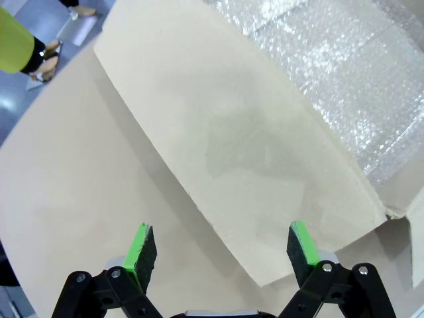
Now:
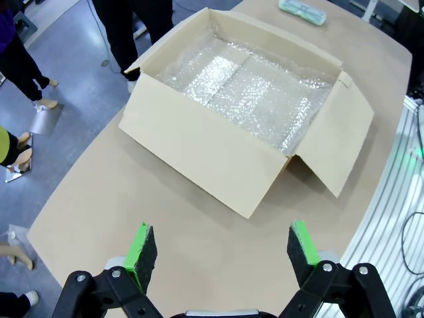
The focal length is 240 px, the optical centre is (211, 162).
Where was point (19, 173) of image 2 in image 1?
[41, 81]
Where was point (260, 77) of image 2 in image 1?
[357, 18]
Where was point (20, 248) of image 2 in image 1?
hidden
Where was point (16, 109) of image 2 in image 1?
[52, 15]
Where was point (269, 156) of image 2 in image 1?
[354, 201]
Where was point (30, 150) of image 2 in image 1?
[56, 58]
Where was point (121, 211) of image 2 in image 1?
[70, 187]
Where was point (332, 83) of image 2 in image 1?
out of view
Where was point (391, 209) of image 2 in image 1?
out of view
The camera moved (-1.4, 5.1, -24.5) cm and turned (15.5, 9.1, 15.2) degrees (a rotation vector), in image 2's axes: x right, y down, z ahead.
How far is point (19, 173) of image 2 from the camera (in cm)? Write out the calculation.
Same point in image 1: (41, 81)
Lens distortion: too large to triangulate
Estimated depth: about 142.9 cm
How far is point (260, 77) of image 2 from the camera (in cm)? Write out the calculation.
Same point in image 1: (357, 18)
Lens distortion: too large to triangulate
Estimated depth: about 54.8 cm
